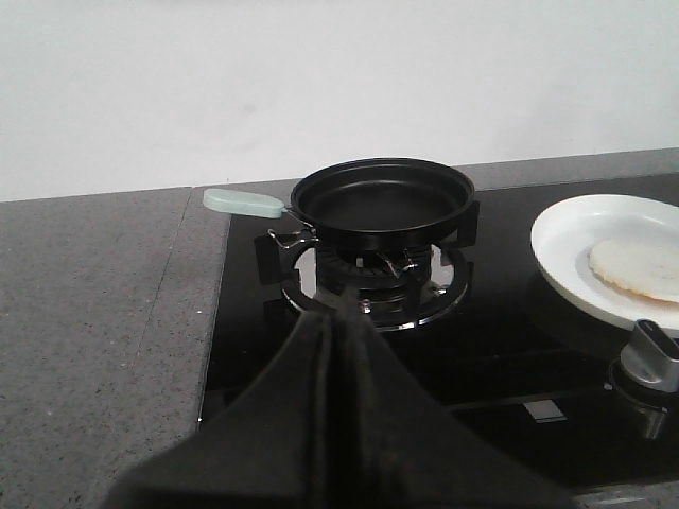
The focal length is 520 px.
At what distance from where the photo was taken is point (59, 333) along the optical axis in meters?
0.456

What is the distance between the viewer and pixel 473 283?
19.29 inches

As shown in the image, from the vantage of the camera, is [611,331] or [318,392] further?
[611,331]

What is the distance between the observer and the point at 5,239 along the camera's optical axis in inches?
24.20

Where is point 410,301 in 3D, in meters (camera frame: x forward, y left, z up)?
(0.448, -0.060, -0.061)

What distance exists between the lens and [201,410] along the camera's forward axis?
36.9 cm

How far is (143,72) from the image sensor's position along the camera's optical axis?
65.0 cm

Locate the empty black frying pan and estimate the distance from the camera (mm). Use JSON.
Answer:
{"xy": [382, 199], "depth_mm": 521}

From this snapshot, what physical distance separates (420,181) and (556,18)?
0.339 metres

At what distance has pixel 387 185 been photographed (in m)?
0.538

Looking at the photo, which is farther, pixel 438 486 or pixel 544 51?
pixel 544 51

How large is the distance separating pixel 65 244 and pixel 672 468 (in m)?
0.599

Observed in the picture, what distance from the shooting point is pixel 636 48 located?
2.344ft

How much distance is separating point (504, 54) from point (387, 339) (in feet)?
1.511

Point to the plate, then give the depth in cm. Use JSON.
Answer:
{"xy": [568, 255], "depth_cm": 51.2}

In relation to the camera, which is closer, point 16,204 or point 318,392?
point 318,392

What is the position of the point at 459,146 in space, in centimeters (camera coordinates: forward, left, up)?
(75.6, -17.4, 12.2)

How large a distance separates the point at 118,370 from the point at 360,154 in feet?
1.462

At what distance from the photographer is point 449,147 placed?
755mm
